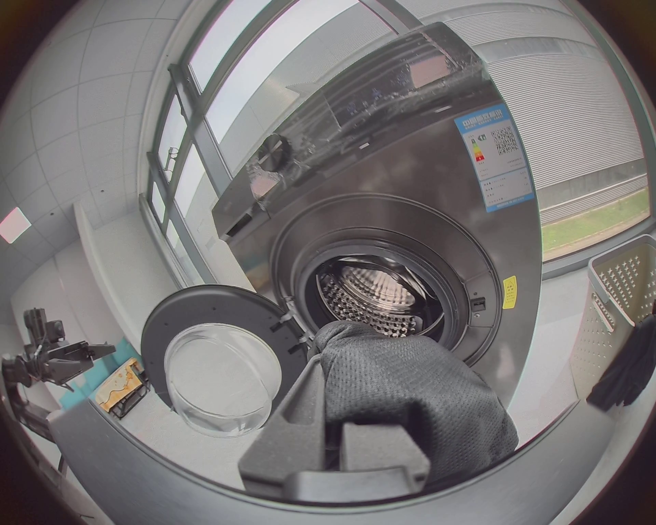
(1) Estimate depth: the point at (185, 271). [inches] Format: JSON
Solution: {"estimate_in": 113.4}
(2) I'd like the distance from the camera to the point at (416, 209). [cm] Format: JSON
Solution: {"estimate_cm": 20.2}
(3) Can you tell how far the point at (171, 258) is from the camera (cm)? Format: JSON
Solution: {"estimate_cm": 273.3}
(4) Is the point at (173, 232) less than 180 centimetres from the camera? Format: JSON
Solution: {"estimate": false}
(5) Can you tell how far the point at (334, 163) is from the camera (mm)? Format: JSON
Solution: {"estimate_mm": 215}
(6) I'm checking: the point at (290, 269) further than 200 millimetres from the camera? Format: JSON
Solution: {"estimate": true}
